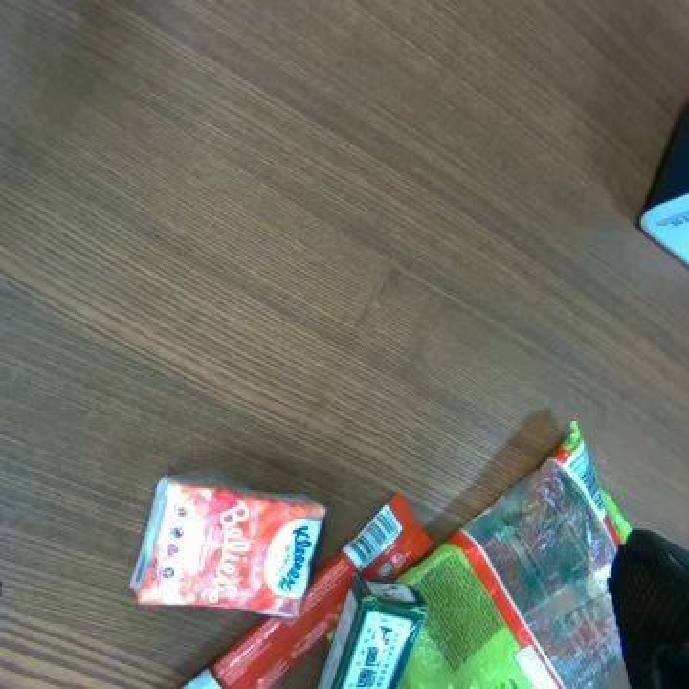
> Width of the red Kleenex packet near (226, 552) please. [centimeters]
4.9
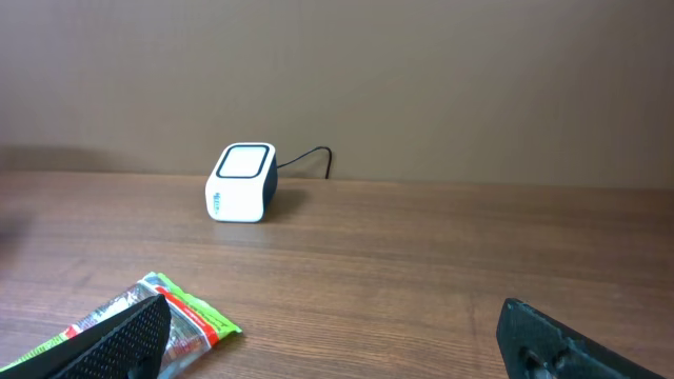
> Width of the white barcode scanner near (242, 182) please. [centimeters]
10.5
